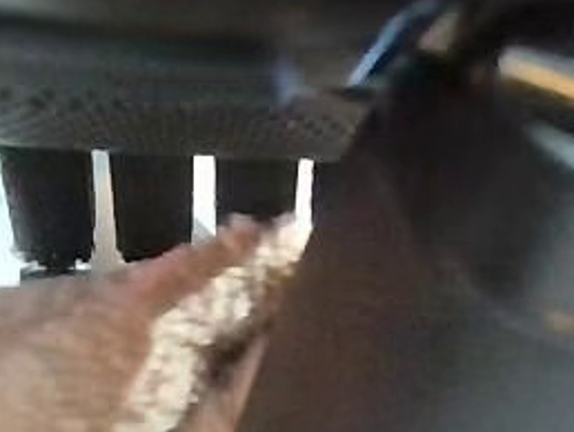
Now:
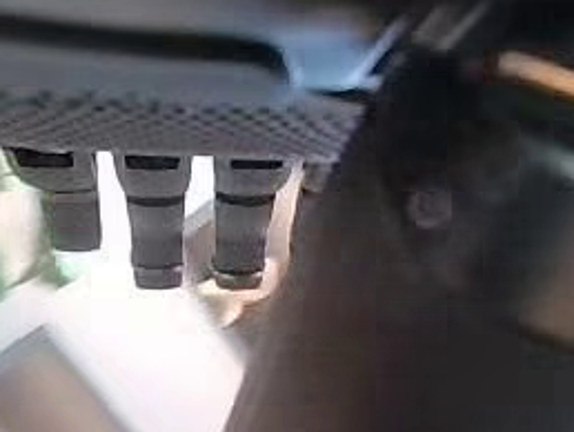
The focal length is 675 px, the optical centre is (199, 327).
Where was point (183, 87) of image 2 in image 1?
on the gripper
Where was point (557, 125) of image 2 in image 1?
on the gripper
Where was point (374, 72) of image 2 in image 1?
on the gripper
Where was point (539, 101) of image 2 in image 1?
on the gripper
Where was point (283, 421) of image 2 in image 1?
on the gripper
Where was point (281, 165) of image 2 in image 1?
on the gripper
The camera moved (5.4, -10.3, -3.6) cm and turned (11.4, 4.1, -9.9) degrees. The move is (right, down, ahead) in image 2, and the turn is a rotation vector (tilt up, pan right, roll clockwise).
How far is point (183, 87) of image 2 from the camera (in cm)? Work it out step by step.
In image 1: it moves with the camera, so can't triangulate
Depth: about 6.1 cm
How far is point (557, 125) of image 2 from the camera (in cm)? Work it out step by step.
In image 1: it moves with the camera, so can't triangulate
Depth: about 5.3 cm
